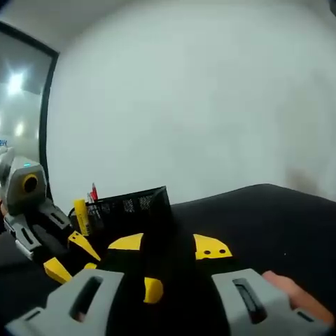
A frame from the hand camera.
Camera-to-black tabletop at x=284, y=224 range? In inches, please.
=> About 6.8 inches.
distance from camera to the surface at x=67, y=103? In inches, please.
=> Maybe 30.0 inches.
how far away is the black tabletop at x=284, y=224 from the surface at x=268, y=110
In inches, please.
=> It's about 21.3 inches.
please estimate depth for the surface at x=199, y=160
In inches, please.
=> It's about 23.0 inches away.
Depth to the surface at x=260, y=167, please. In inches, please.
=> Roughly 20.7 inches from the viewpoint.
